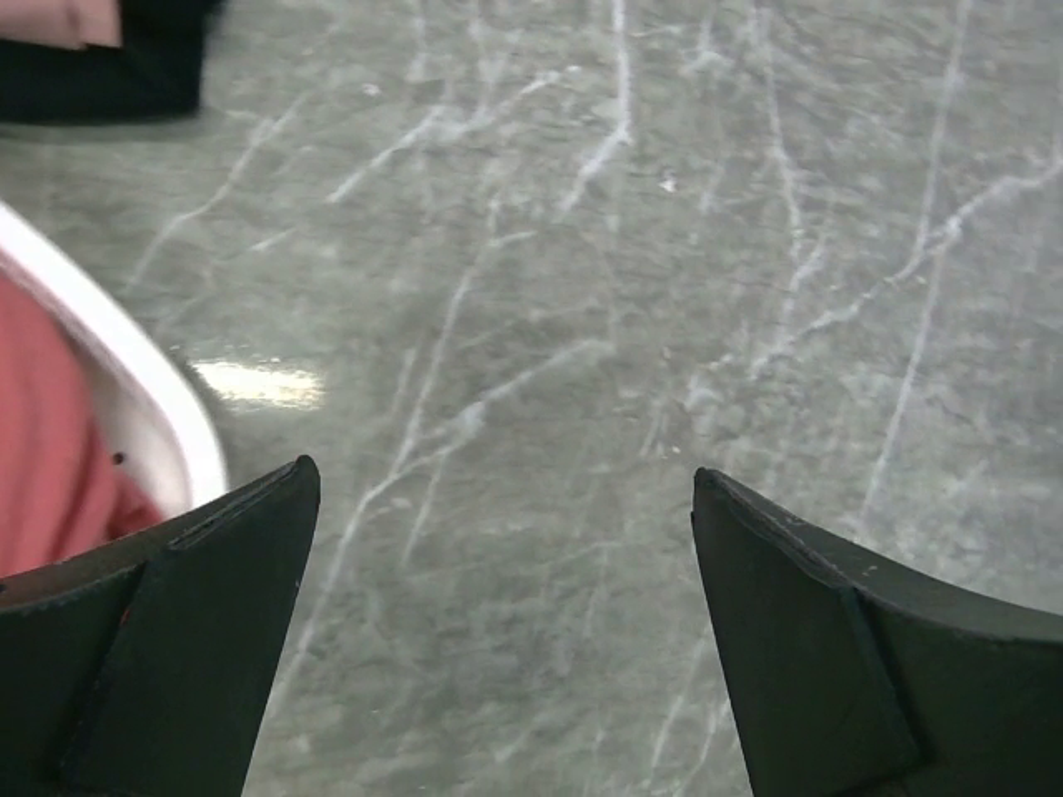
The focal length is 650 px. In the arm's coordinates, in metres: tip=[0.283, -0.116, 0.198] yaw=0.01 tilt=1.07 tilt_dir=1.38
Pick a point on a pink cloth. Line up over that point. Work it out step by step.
Pink cloth: at (60, 32)
Where the gripper would land: (389, 492)
Gap right in the image ~ -0.144 m
Gap up in the image ~ 0.174 m
Image right, in the arm's axes = (cos(yaw), sin(yaw)) = (cos(0.01), sin(0.01)) = (1.000, 0.010)
Image up, in the arm's axes = (-sin(yaw), cos(yaw)) = (-0.010, 1.000)
Move = gap right * image right + gap up * image up = -0.144 * (1.000, 0.010) + 0.174 * (-0.010, 1.000) = (-0.146, 0.173) m
New position = tip + move = (0.283, -0.116) + (-0.146, 0.173) = (0.137, 0.057) m
Length of the move = sqrt((-0.146)**2 + 0.173**2) = 0.226 m
Already lined up (within 0.02 m)? 0.226 >= 0.02, so no
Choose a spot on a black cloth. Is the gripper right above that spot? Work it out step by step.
Black cloth: at (142, 82)
Where the gripper would land: (389, 492)
Gap right in the image ~ -0.120 m
Gap up in the image ~ 0.173 m
Image right, in the arm's axes = (cos(yaw), sin(yaw)) = (cos(0.01), sin(0.01)) = (1.000, 0.010)
Image up, in the arm's axes = (-sin(yaw), cos(yaw)) = (-0.010, 1.000)
Move = gap right * image right + gap up * image up = -0.120 * (1.000, 0.010) + 0.173 * (-0.010, 1.000) = (-0.122, 0.172) m
New position = tip + move = (0.283, -0.116) + (-0.122, 0.172) = (0.161, 0.056) m
Length of the move = sqrt((-0.122)**2 + 0.172**2) = 0.211 m
Lined up (within 0.02 m)? 0.211 >= 0.02, so no
